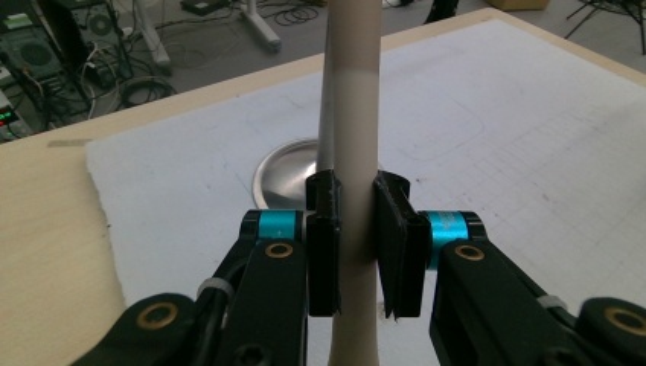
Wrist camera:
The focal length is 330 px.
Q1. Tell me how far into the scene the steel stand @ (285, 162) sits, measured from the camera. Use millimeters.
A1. 371 mm

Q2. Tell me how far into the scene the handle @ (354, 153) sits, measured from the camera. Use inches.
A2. 3.7 in

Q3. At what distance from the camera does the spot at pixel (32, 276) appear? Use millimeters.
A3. 274 mm

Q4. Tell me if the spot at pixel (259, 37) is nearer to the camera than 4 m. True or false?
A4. true

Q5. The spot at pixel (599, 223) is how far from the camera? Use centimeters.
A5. 35.3 cm

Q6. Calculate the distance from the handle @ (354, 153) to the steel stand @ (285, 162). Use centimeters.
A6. 28.0 cm

